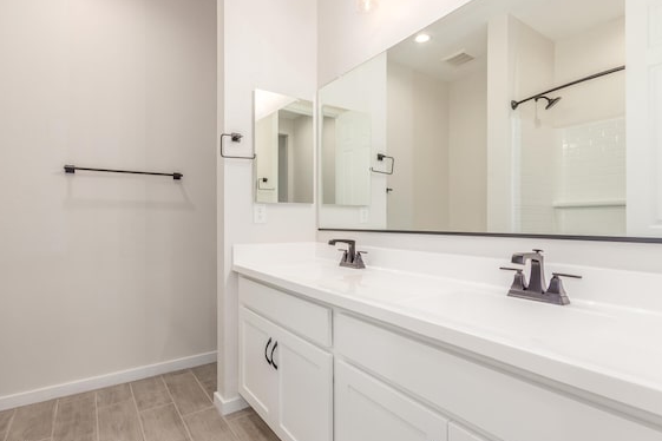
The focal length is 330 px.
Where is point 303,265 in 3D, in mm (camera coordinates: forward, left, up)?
(1800, 149, -246)

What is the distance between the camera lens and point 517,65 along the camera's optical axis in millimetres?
1177

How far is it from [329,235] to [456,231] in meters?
0.85

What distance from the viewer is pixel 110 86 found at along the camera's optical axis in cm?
213

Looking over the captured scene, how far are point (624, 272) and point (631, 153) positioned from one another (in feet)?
1.07

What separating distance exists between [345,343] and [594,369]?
659mm

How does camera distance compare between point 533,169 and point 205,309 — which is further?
point 205,309

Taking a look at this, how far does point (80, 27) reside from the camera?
6.67 ft

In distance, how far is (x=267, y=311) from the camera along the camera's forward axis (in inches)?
58.7

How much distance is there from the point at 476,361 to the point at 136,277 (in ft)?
7.24

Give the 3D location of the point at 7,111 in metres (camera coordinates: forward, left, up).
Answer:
(1.84, 1.83, 0.62)

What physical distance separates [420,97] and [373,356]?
1.16 metres

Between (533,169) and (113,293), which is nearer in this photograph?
(533,169)

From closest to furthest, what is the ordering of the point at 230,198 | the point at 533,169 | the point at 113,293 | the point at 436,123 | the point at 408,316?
the point at 408,316 < the point at 533,169 < the point at 436,123 < the point at 230,198 < the point at 113,293

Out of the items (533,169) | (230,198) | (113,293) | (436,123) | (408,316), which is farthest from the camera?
(113,293)

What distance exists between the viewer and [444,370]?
76cm

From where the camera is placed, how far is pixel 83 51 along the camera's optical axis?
2043mm

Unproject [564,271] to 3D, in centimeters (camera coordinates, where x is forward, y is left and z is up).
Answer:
(100, -69, -15)

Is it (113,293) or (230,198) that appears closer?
(230,198)

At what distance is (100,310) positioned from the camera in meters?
2.10

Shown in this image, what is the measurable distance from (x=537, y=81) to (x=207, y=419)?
2.10 metres

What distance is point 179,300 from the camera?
7.75ft

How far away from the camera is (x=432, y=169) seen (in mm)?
1490
